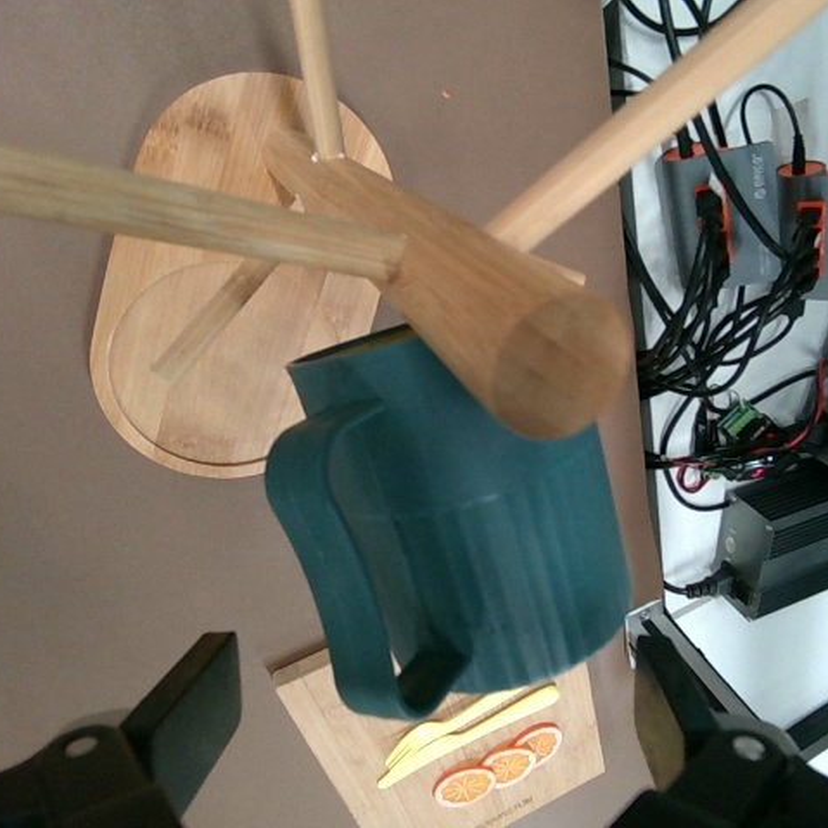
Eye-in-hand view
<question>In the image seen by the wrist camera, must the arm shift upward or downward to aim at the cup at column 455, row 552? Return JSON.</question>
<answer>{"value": "up"}</answer>
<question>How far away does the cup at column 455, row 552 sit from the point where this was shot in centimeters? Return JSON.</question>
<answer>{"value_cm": 16}</answer>
